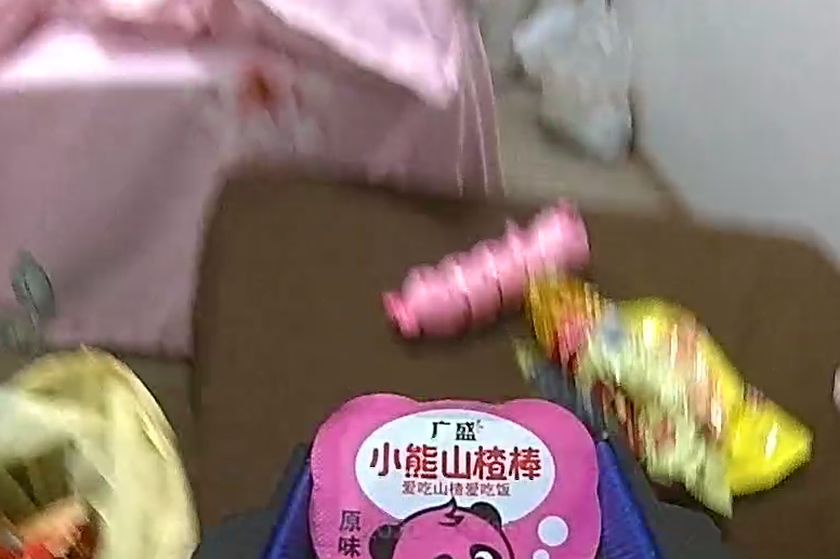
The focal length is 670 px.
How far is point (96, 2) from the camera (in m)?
0.425
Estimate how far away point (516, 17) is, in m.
2.126
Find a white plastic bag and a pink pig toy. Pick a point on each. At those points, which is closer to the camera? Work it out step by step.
White plastic bag: pixel (572, 44), depth ≈ 177.7 cm
Pink pig toy: pixel (470, 289), depth ≈ 33.9 cm
Compare the depths: 33.9 < 177.7
Closer to the camera: pink pig toy
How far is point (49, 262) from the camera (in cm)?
48.9
